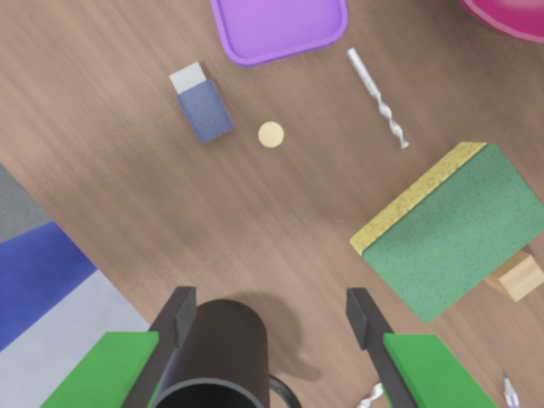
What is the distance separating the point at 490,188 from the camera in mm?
236

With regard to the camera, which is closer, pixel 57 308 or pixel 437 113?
pixel 437 113

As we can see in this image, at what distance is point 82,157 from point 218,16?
0.140m

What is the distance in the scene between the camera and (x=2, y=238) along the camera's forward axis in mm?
881

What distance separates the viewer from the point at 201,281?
28.0 cm

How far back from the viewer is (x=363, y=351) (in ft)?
0.978

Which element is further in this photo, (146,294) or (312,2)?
(146,294)

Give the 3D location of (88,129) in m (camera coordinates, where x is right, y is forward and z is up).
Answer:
(-0.132, 0.254, 0.054)

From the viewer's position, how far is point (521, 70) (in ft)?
0.844

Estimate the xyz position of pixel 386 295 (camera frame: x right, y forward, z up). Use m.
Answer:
(0.094, 0.289, -0.075)

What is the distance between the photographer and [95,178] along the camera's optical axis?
261 mm

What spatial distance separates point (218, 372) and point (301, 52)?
0.693ft

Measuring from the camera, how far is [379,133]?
26.2 centimetres

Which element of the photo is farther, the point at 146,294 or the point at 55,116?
the point at 146,294

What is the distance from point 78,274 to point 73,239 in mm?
177

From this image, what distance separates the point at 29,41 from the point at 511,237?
0.357 m

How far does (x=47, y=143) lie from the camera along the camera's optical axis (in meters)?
0.255
